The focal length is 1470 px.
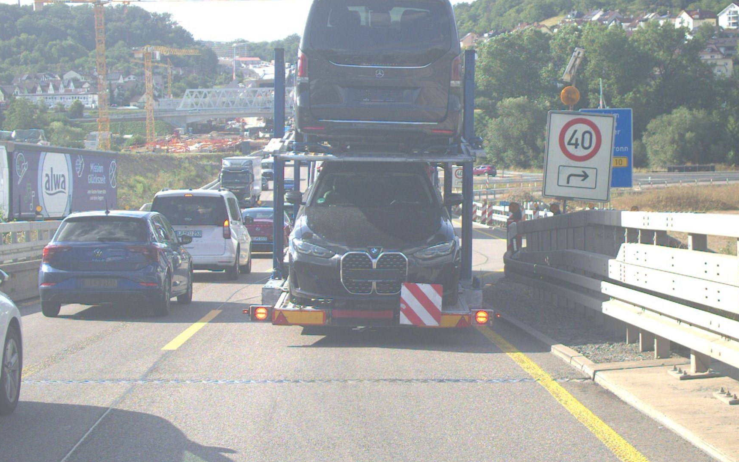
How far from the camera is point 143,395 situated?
1142 centimetres

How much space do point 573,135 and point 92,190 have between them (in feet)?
142

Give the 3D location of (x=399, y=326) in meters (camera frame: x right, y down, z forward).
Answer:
(0.31, 0.98, 15.10)

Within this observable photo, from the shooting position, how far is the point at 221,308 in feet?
70.1

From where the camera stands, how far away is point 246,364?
45.0ft

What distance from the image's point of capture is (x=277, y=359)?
14.1 m

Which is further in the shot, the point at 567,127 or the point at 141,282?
the point at 567,127

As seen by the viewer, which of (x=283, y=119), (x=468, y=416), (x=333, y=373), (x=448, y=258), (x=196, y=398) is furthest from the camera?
(x=283, y=119)

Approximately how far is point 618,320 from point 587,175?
11.7 m

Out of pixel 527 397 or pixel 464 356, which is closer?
pixel 527 397

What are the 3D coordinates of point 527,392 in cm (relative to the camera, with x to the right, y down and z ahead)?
(124, 125, 1147)

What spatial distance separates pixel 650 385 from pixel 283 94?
8072 mm

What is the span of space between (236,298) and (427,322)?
30.1 ft

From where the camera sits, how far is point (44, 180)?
201 feet

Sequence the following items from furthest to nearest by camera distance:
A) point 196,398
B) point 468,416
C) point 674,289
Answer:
1. point 674,289
2. point 196,398
3. point 468,416

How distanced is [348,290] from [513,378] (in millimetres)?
2889

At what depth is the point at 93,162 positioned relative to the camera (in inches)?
2648

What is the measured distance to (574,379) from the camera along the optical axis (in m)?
12.5

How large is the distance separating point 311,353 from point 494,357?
186cm

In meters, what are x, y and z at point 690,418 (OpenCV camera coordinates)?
(2.15, 1.25, 9.86)

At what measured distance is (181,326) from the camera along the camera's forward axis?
18070 millimetres

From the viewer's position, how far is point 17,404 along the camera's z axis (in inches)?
397

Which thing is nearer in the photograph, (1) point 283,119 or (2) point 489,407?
(2) point 489,407
